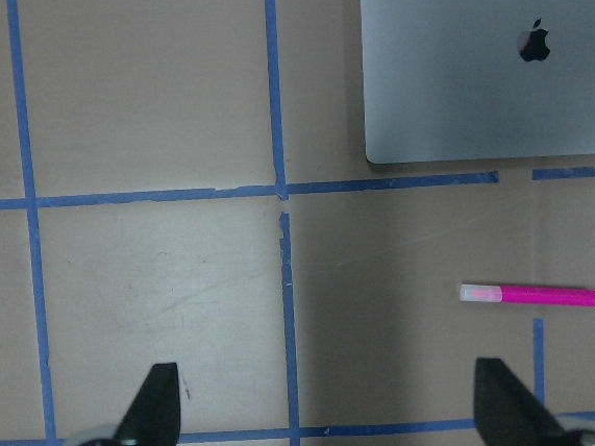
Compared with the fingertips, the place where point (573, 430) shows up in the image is lower.
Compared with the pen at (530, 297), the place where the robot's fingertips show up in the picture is lower.
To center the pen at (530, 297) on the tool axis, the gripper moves 8.6 inches right and 2.8 inches down.
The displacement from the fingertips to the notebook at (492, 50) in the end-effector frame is 6.9 inches right, 6.3 inches up and 12.0 inches forward.
